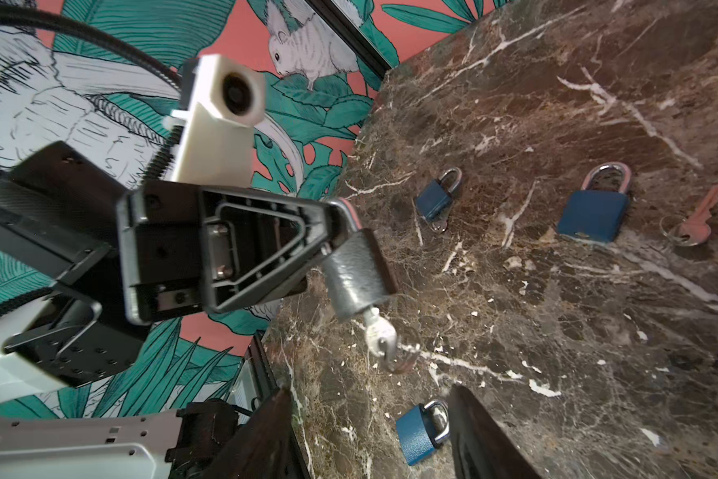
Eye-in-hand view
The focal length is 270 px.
- Suppose a robot must pull the small key near 687,228, not push it, so it ends up further off-centre in the image. Which side of the small key near 687,228 should the gripper hold, left or right?
(A) left (B) right
- (B)
- In this photo, which way should my eyes move to go from the dark padlock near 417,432 to the small key near 687,228, right or left?
(A) left (B) right
- (B)
